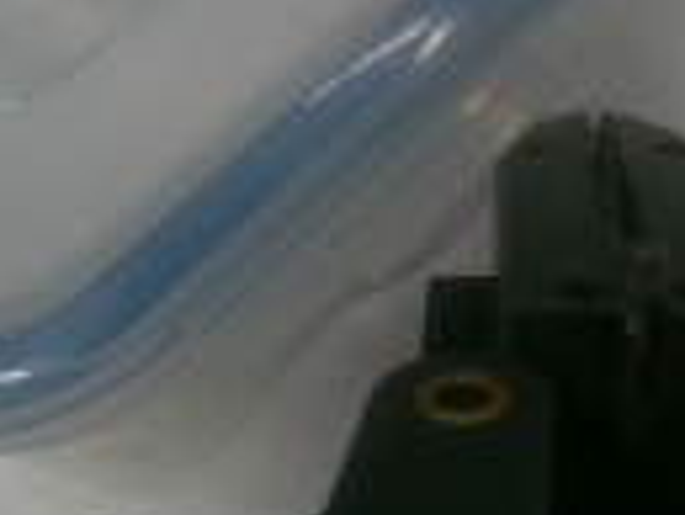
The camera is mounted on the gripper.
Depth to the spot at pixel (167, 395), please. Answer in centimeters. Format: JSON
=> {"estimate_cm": 12.7}
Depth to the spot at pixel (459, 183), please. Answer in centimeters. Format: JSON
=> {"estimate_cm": 12.3}
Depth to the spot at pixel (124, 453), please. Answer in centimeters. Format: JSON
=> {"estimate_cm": 12.4}
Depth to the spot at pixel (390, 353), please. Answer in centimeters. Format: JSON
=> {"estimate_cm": 12.5}
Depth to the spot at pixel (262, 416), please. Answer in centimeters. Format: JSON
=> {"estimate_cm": 12.5}
